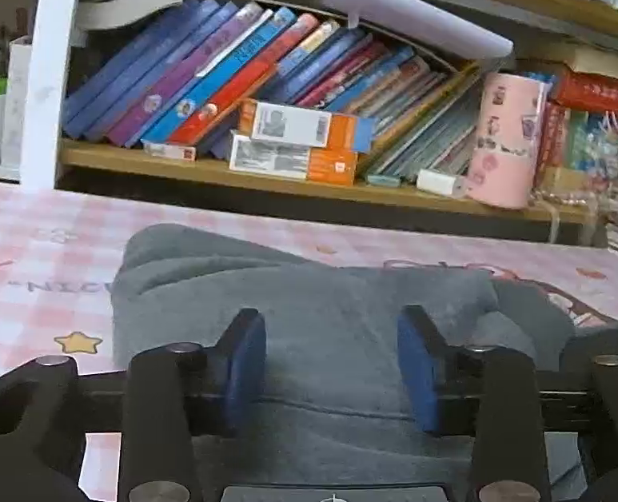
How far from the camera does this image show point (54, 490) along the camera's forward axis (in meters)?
0.064

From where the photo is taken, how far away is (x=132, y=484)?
68 mm

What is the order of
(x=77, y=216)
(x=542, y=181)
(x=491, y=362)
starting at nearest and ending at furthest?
(x=491, y=362) → (x=77, y=216) → (x=542, y=181)

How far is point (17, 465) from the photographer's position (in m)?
0.067

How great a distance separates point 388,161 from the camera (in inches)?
29.48

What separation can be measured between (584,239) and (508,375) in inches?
30.08

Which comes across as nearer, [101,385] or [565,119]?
[101,385]

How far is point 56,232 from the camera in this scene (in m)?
0.468

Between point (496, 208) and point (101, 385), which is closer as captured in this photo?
point (101, 385)

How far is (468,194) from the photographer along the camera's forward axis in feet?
2.393

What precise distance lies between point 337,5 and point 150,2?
220 mm

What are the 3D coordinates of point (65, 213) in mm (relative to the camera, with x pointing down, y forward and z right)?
(-30, 521, -225)

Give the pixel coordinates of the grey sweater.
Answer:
(336, 329)

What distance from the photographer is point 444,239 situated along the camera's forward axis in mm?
680

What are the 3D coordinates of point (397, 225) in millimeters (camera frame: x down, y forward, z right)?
(-32, 740, 110)

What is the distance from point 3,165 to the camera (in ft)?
2.109

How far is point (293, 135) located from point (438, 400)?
0.578 meters

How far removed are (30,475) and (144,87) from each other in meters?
0.657
